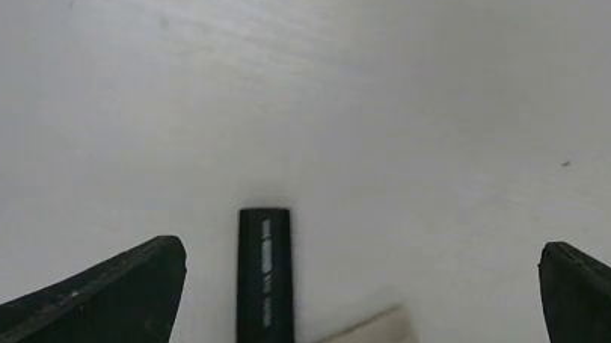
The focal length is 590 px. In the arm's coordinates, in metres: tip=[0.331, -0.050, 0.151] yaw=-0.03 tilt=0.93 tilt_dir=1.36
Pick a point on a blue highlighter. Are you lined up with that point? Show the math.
Blue highlighter: pixel (263, 272)
Spot straight below the gripper: (302, 224)
Gap right in the picture ≈ -0.018 m
Gap up in the picture ≈ -0.021 m
Picture right, in the arm's axes = (cos(yaw), sin(yaw)) = (cos(-0.03), sin(-0.03)) = (1.000, -0.030)
Picture up, in the arm's axes = (-sin(yaw), cos(yaw)) = (0.030, 1.000)
Move = gap right × picture right + gap up × picture up = -0.018 × (1.000, -0.030) + (-0.021) × (0.030, 1.000) = (-0.019, -0.020) m
New position = tip + move = (0.331, -0.050) + (-0.019, -0.020) = (0.312, -0.070) m
Distance to move = √((-0.019)² + (-0.020)²) = 0.028 m
Lined up (within 0.02 m)? 0.028 ≥ 0.02, so no
